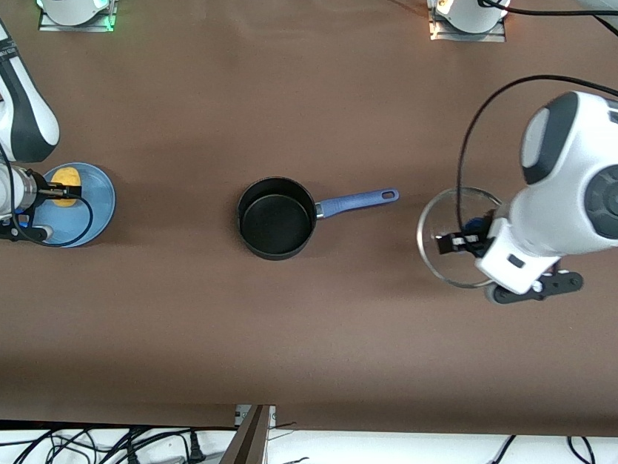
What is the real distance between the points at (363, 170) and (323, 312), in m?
0.343
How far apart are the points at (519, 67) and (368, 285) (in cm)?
68.7
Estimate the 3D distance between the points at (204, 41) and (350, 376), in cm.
87.2
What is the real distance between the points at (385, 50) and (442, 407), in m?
0.841
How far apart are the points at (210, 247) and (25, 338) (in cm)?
42.4
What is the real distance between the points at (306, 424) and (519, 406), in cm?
42.9
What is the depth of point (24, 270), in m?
1.055
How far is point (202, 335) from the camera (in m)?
1.009
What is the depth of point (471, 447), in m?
0.951
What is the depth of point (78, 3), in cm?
121.5
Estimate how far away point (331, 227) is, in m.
1.084
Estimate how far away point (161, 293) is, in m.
1.038
